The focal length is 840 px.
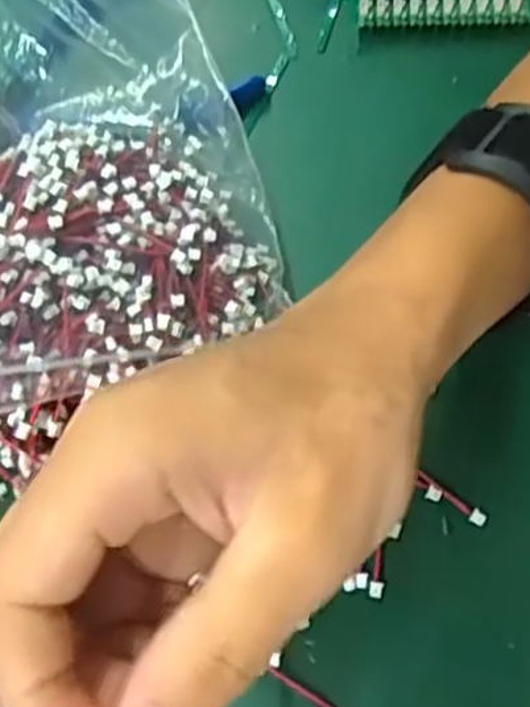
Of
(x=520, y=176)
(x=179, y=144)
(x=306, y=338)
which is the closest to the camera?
(x=306, y=338)

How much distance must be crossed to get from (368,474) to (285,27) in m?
0.260

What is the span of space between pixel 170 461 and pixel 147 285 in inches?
4.78

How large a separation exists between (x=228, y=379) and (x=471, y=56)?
0.248 m

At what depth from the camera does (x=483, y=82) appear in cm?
36.2

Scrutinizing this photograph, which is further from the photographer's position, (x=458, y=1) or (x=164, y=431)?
(x=458, y=1)

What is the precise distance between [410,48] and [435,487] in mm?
201

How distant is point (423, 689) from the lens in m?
0.280

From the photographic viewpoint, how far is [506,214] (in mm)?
222

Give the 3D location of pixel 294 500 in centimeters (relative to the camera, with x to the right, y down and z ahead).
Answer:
(0.6, 3.0, 18.0)

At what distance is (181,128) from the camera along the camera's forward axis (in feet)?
1.122

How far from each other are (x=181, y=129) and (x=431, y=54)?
0.121m

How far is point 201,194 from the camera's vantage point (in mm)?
311

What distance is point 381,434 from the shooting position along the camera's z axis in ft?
0.622

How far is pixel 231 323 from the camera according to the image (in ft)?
1.003

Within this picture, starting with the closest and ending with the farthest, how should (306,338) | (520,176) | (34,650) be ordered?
(34,650), (306,338), (520,176)

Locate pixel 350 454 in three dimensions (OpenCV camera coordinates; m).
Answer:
(0.019, 0.022, 0.185)

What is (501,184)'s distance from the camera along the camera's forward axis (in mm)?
223

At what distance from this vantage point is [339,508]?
18.2 centimetres

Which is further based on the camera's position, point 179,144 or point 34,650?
point 179,144

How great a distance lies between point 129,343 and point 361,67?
175 millimetres

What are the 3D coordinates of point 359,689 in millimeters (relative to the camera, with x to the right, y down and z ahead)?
(31, 107, 282)

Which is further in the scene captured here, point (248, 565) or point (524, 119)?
point (524, 119)
